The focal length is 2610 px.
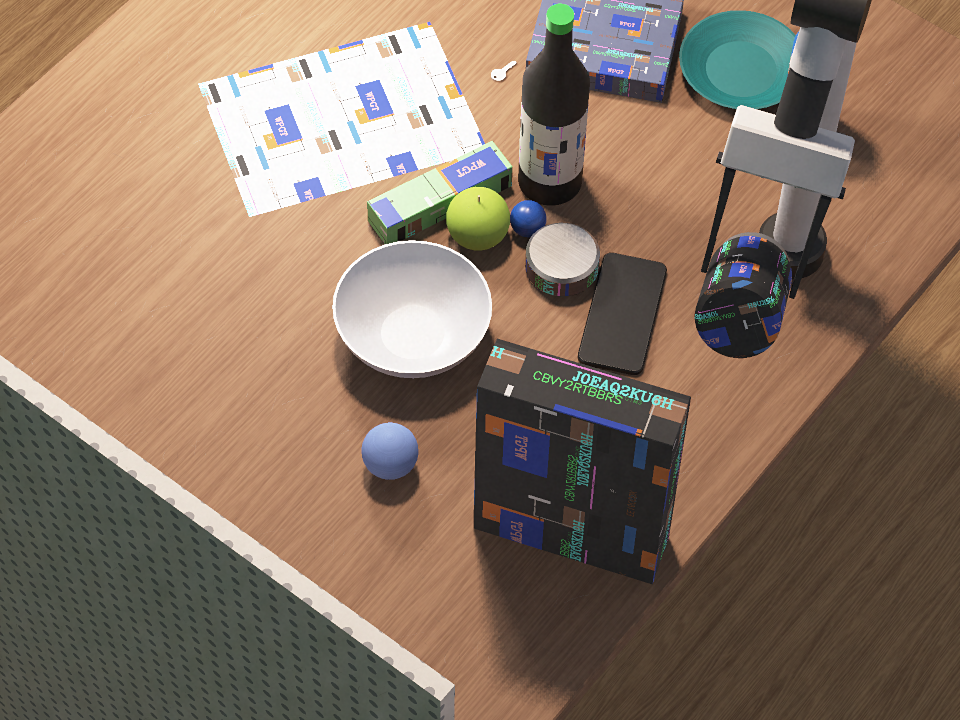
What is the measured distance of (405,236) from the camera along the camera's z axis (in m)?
3.031

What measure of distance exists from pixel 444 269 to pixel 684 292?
0.278 m

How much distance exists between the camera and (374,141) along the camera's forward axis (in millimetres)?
3111

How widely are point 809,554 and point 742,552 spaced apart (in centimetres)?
9.5

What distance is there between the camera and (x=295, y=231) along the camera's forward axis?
119.65 inches

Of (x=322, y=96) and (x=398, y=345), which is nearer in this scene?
(x=398, y=345)

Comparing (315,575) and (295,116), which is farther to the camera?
(295,116)

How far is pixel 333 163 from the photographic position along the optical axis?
3.093 m

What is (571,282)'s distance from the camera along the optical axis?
9.738 feet

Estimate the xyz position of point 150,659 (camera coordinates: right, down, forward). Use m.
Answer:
(-0.349, 0.318, 2.764)

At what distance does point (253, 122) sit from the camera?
3.124m

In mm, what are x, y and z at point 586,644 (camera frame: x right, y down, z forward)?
(113, 301, 2757)

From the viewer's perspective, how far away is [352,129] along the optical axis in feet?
10.238

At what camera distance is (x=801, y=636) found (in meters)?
3.612

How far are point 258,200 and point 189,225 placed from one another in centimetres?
8.7

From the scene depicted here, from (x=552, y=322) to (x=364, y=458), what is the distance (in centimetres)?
29.4
